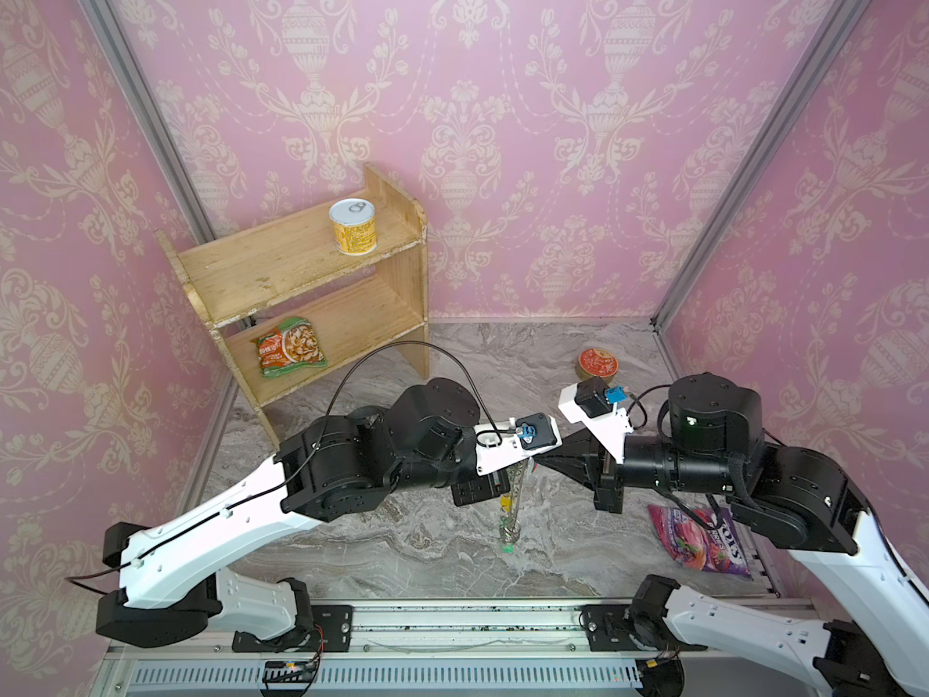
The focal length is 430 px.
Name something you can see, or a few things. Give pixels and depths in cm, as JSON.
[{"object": "yellow tin can", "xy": [353, 219], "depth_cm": 70.7}, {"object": "orange green snack packet", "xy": [294, 344], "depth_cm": 87.2}, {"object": "wooden two-tier shelf", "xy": [245, 284], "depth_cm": 69.3}]
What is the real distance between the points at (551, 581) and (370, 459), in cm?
57.2
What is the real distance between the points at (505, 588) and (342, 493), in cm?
56.9
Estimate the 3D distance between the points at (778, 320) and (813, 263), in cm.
12.2
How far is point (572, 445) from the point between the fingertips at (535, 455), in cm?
5.7
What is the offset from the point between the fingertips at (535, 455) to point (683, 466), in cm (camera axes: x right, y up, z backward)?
12.4, 1.2, 10.5
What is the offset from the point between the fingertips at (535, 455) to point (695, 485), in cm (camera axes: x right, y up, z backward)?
13.5, -0.7, 10.7
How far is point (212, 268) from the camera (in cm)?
71.8
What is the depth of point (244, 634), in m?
0.74
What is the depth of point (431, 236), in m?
1.06
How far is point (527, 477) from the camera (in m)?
0.93
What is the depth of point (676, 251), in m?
1.10
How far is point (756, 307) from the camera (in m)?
0.92
